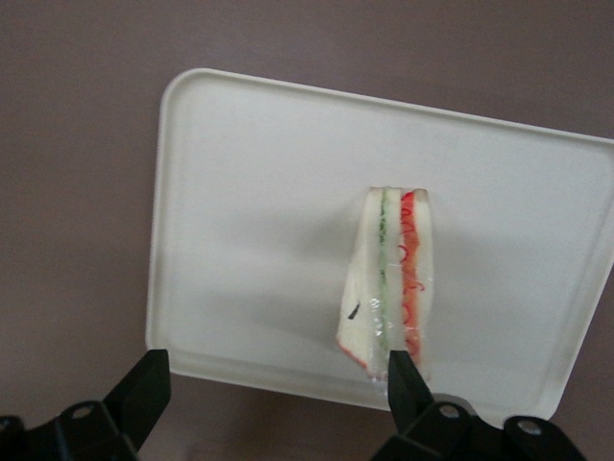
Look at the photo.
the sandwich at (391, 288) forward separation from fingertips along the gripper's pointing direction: 5.0 inches
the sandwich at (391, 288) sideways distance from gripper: 3.0 inches to the right
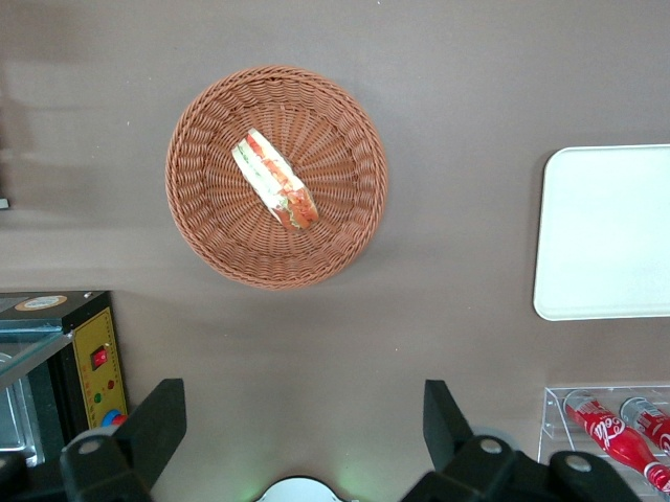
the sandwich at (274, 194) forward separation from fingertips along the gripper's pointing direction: 15.0 inches
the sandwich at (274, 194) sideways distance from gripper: 2.7 inches to the left
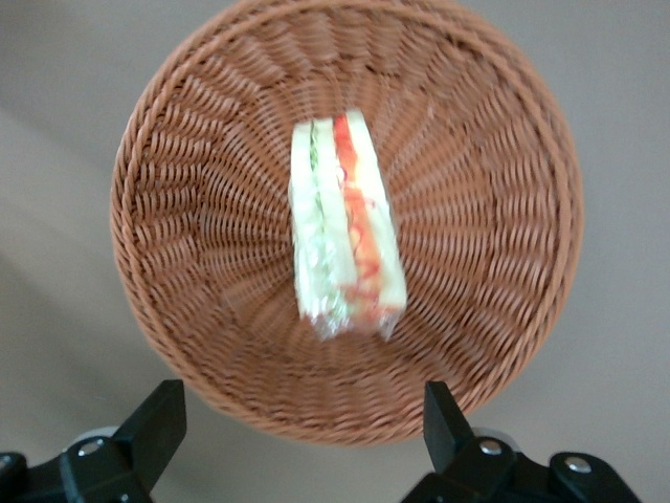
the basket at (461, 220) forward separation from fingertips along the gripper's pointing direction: 5.4 inches
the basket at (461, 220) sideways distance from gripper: 4.0 inches to the right
